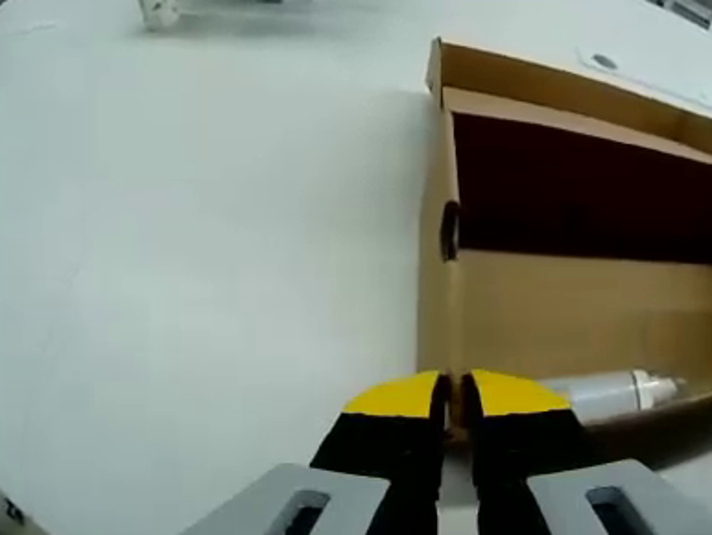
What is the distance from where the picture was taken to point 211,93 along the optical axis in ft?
1.079

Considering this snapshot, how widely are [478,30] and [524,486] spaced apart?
0.513m

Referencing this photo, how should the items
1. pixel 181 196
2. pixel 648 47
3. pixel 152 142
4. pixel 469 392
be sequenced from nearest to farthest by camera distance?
1. pixel 469 392
2. pixel 181 196
3. pixel 152 142
4. pixel 648 47

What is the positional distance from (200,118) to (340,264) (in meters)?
0.193

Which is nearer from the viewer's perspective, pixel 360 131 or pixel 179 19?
pixel 360 131

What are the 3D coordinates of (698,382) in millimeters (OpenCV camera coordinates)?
(225, 95, 185)

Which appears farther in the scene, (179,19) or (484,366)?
(179,19)

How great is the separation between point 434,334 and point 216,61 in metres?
0.366

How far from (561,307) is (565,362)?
0.038 m

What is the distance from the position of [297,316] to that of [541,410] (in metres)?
0.160

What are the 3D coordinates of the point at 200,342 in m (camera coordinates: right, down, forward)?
(-0.093, 0.046, 0.215)

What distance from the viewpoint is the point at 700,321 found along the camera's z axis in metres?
0.208

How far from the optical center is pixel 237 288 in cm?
23.2

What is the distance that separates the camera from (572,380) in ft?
0.574

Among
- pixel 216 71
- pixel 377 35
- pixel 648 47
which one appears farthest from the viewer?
pixel 648 47

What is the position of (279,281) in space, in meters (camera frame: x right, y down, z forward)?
(-0.047, 0.009, 0.236)

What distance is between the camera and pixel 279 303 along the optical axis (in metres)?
0.229

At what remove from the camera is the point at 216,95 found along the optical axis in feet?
1.073

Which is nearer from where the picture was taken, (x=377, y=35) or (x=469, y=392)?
(x=469, y=392)

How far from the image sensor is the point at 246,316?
22.4 cm

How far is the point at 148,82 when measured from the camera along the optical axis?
34.3 cm

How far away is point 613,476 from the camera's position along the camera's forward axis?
0.178 feet

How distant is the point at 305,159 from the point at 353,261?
95 mm
